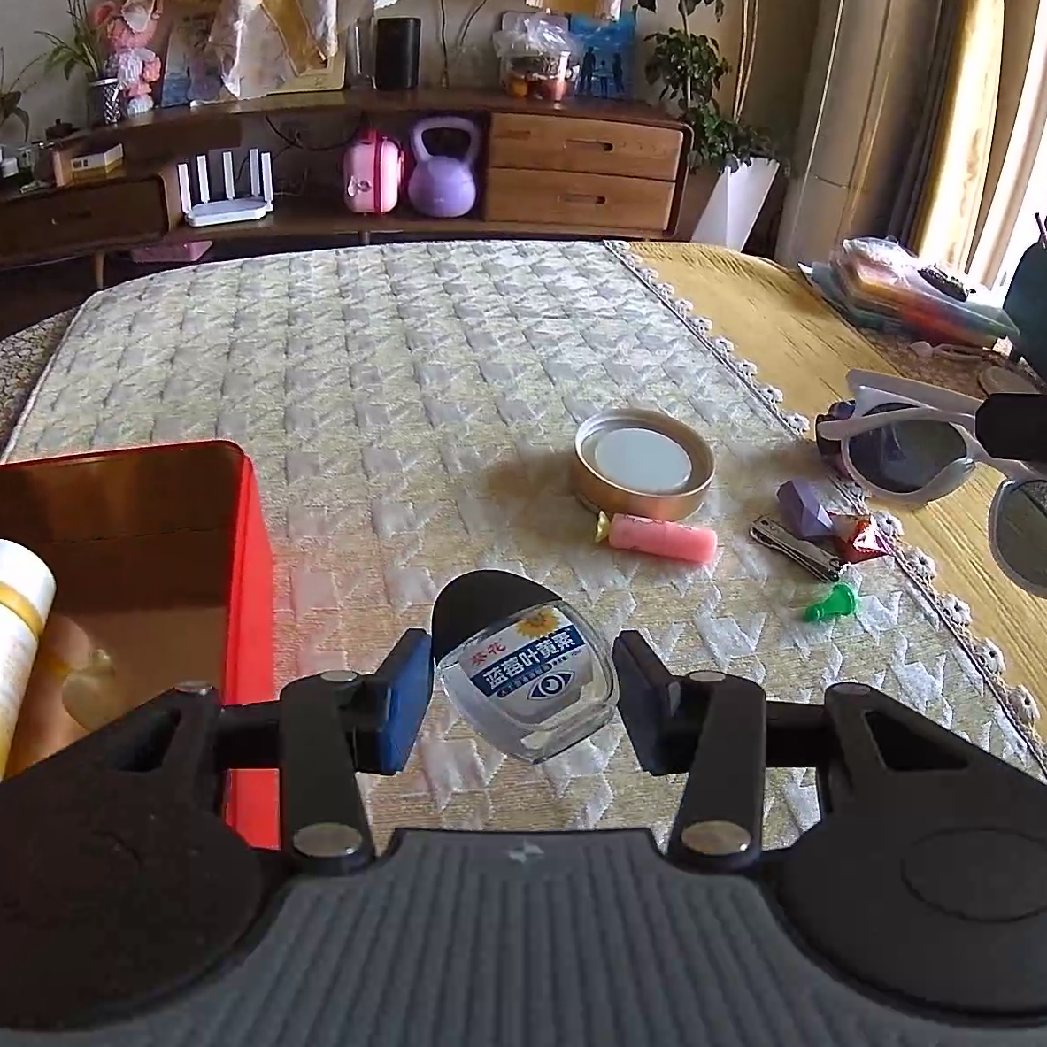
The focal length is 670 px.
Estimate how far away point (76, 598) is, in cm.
25.5
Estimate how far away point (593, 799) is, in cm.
22.1
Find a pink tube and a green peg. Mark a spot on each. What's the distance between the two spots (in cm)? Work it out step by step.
Pink tube: pixel (629, 533), depth ≈ 31.2 cm
Green peg: pixel (841, 601), depth ≈ 29.0 cm
Gap across the image ≈ 10.8 cm
Depth gap = 31.2 − 29.0 = 2.2 cm
Straight-line distance = √(gap across the image² + depth gap²) = √(10.8² + 2.2²) = 11.0 cm
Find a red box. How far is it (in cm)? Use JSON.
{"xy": [153, 541], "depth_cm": 28.1}
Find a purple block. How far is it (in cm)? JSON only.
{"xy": [802, 509], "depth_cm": 33.4}
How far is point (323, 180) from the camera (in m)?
1.701
